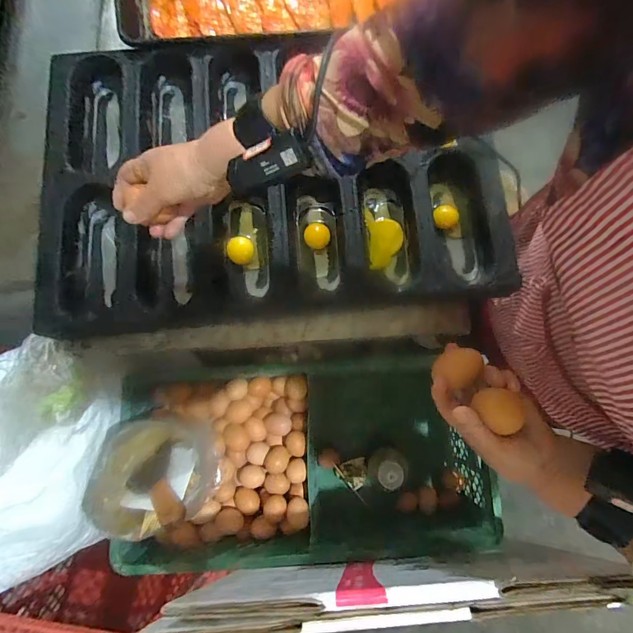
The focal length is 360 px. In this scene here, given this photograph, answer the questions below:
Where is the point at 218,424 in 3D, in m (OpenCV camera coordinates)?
(-0.181, 0.211, 0.724)

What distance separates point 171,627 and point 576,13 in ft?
1.936

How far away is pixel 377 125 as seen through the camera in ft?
0.977

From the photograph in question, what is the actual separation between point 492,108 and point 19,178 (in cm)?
69.0

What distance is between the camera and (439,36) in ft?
0.771

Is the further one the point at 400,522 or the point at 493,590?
the point at 400,522

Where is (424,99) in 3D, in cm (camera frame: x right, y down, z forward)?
(8.4, -16.3, 26.7)

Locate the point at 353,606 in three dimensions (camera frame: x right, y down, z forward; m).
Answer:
(0.041, 0.297, 0.364)

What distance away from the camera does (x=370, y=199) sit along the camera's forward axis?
509 millimetres

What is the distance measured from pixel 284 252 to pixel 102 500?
48.7 cm

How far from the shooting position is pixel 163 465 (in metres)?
0.713

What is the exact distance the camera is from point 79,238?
53.2cm

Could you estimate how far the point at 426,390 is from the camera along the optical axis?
757 mm

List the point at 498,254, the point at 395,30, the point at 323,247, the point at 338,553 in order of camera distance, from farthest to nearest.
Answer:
1. the point at 338,553
2. the point at 323,247
3. the point at 498,254
4. the point at 395,30

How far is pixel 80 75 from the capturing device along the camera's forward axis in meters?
0.564

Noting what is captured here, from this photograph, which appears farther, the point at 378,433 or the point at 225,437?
the point at 378,433

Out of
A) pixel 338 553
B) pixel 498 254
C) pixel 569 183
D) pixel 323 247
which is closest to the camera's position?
pixel 569 183

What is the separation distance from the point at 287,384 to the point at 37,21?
30.43 inches

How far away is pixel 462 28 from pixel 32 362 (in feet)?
1.938

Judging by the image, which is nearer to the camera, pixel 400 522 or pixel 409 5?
pixel 409 5

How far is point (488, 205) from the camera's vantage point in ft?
1.509

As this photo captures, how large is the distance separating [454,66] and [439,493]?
73.5 centimetres

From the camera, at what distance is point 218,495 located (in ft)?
2.303
